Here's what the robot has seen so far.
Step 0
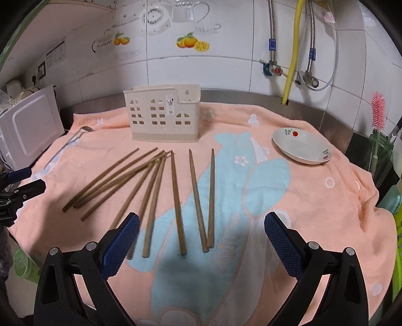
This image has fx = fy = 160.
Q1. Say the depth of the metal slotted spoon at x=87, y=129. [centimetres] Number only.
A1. 42.8

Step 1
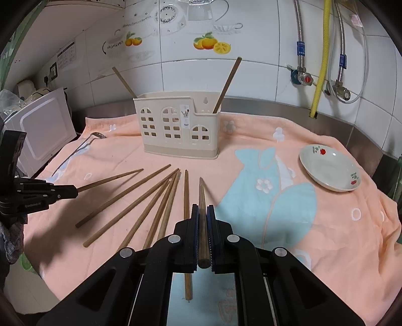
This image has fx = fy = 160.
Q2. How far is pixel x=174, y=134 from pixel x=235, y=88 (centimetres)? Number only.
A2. 21.8

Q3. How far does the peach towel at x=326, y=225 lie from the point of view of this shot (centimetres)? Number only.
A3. 18.6

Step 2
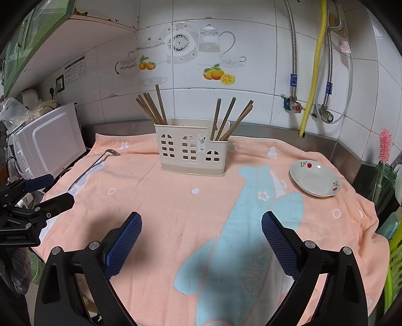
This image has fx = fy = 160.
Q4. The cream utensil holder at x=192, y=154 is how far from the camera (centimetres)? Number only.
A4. 40.6

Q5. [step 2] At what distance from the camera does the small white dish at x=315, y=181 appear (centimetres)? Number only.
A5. 38.7

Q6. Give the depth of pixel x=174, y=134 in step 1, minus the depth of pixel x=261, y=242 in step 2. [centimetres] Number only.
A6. 7.1

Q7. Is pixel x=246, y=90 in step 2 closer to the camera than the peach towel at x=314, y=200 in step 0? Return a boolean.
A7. false

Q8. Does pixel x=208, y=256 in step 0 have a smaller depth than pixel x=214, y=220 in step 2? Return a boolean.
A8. true

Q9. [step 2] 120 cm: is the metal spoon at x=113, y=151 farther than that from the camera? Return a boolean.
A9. false

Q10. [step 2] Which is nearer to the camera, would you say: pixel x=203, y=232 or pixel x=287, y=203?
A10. pixel x=203, y=232

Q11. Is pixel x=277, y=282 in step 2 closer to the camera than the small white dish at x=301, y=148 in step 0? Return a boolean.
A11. true

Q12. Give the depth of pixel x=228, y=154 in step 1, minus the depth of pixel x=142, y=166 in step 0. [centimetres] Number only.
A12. 6.2

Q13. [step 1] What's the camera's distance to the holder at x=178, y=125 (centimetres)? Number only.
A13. 31.2

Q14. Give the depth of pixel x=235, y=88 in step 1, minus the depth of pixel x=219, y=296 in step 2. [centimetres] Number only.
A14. 19.6

